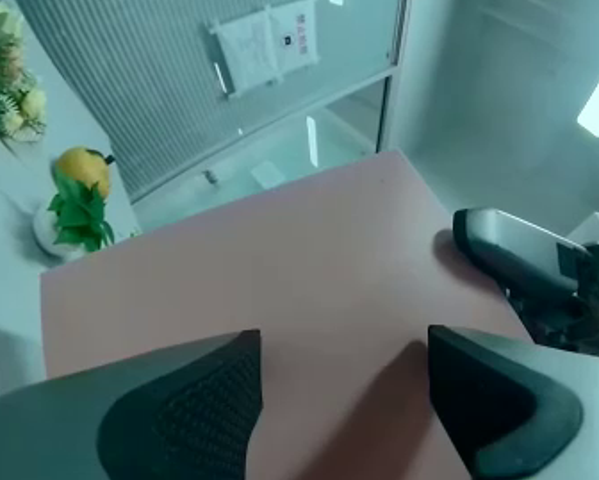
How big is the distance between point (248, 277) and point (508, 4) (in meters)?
2.29

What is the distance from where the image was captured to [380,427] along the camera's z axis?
86 mm

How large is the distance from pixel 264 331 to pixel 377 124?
2.25 meters

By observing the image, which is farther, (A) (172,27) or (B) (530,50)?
(B) (530,50)

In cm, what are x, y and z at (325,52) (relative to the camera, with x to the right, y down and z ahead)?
(10.5, -95.8, 117.9)

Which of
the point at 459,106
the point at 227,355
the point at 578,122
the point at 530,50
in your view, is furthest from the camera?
the point at 459,106

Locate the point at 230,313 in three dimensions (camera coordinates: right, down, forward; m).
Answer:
(-0.027, 0.029, 0.108)

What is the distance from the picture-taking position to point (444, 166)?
95.35 inches

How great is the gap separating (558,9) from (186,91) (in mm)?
2155

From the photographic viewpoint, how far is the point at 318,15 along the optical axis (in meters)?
0.99

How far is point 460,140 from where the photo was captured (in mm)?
2462

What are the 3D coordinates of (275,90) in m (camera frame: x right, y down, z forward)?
(-0.139, -0.734, 1.216)

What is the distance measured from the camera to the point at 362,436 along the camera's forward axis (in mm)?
85

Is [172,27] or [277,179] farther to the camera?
[277,179]

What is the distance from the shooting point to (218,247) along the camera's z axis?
11.7cm

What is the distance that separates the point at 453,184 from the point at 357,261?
2.71 m

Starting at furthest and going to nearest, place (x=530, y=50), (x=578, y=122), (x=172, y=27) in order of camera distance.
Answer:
(x=530, y=50), (x=578, y=122), (x=172, y=27)

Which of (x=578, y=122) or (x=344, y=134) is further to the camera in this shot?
(x=344, y=134)

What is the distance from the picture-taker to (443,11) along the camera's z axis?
128.0 centimetres

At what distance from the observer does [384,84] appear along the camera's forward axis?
166.5 centimetres

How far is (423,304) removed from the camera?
10.0 cm

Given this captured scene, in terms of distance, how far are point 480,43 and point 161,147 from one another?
8.033 ft

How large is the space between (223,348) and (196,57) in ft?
3.82
